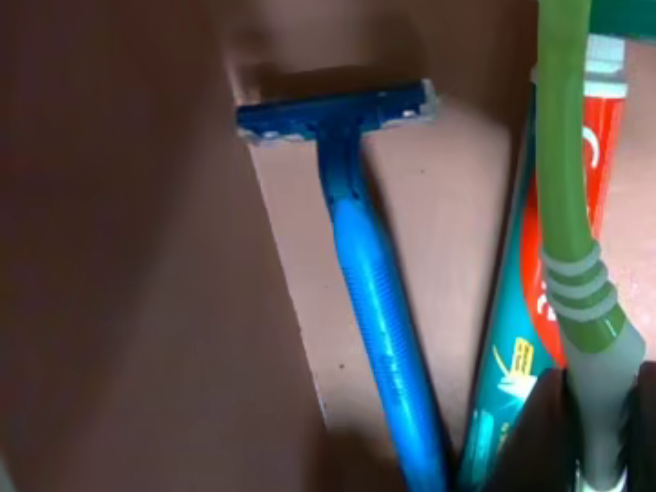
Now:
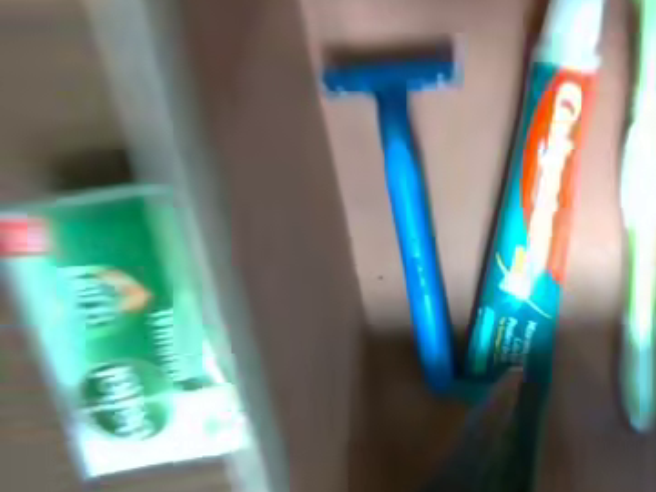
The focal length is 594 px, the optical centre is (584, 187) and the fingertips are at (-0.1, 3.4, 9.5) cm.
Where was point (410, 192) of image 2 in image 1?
[374, 270]
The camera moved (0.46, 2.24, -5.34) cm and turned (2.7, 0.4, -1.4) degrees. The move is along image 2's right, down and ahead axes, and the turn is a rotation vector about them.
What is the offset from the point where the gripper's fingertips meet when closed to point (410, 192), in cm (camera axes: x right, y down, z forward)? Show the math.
In image 1: (374, 270)
Lens distortion: small
With the camera's turn undone = (374, 270) rotated by (-2.7, -0.4, 1.4) degrees = (365, 294)
Parallax in y = 294 - 192 = 102 px
Pixels from centre = 294 - 187 = 107 px
Depth = (focal length × move down - pixels from centre × move ahead) / parallax = (594 × 2.24 - 107 × (-5.34)) / 102 = (1330.56 - (-571.38)) / 102 = 1901.94 / 102 = 18.6 cm
Right of the camera = (x - centre x) × depth / focal length = (410 - 584) × 18.6 / 594 = -5.4 cm
Down from the camera = (y - centre y) × depth / focal length = (192 - 187) × 18.6 / 594 = 0.2 cm
From the fingertips = (right, down, depth) - fingertips = (-5.4, 0.2, 18.6) - (-0.1, 3.4, 9.5) = (-5.3, -3.2, 9.1) cm
Would the fingertips close on that exact spot? no
